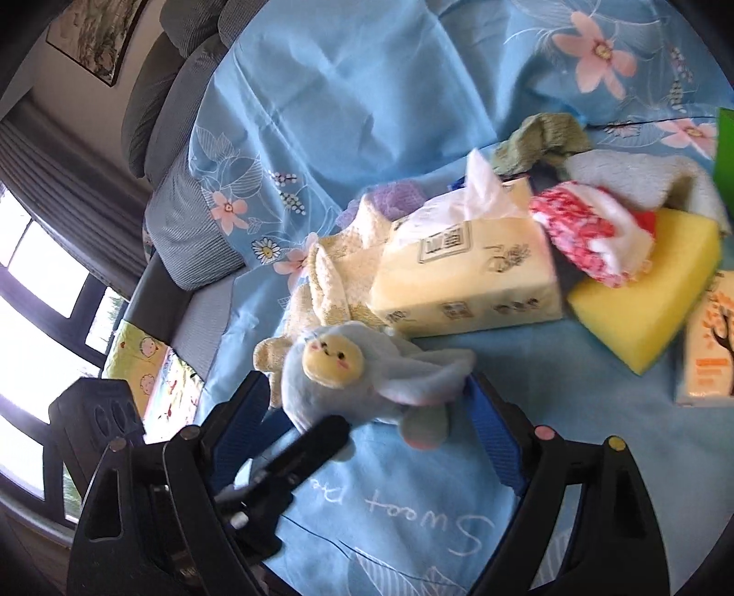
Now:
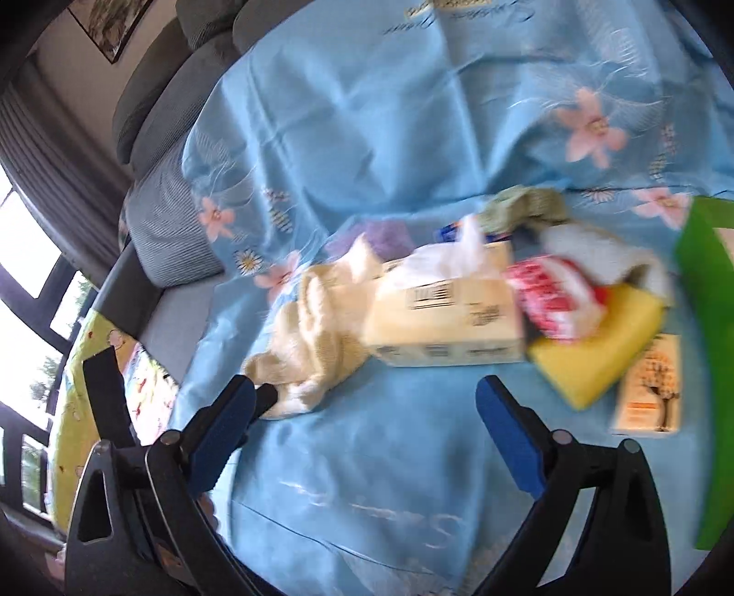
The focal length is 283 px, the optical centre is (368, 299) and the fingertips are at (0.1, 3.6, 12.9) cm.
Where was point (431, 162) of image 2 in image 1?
[434, 116]
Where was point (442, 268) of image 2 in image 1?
[453, 214]
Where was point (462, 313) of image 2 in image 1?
[479, 259]
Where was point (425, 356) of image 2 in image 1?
[444, 320]
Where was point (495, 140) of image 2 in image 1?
[497, 80]
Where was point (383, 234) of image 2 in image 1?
[392, 197]
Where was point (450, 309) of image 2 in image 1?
[465, 256]
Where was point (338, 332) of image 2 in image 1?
[349, 305]
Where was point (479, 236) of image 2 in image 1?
[489, 172]
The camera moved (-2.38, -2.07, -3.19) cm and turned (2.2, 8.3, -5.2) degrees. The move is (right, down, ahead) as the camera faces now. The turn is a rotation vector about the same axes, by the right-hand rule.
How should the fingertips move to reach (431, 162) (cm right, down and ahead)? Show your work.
Same point in image 1: (434, 116)
Lens distortion: too large to triangulate
Depth ≈ 29.5 cm
Right of the camera ≈ 7.4 cm
Down from the camera ≈ -16.0 cm
From the fingertips = (right, down, depth) - fingertips = (7.4, -16.0, 29.5) - (0.1, 3.6, 12.9) = (7.3, -19.6, 16.6) cm
Between the fingers? no
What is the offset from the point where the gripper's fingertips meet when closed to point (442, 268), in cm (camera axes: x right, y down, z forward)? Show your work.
Same point in image 1: (453, 214)
Lens distortion: too large to triangulate
Depth ≈ 21.2 cm
Right of the camera ≈ 5.7 cm
Down from the camera ≈ -2.4 cm
From the fingertips = (right, down, depth) - fingertips = (5.7, -2.4, 21.2) - (0.1, 3.6, 12.9) = (5.6, -6.0, 8.3) cm
Between the fingers? no
